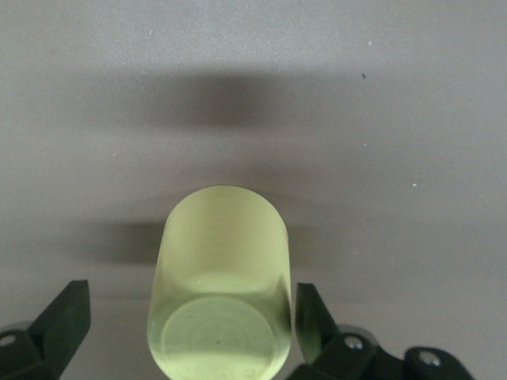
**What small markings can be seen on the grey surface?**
It has a few tiny light and dark specks scattered over it.

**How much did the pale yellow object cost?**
Can't tell from the photo

**Give the distance from the end effector fingertips to the yellow cup at (222, 294).**
41 mm in a straight line.

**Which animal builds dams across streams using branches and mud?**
Beavers build dams from branches and mud.

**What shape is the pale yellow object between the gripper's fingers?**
Roughly cylindrical

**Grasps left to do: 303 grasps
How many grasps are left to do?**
There are 303 grasps left to do.

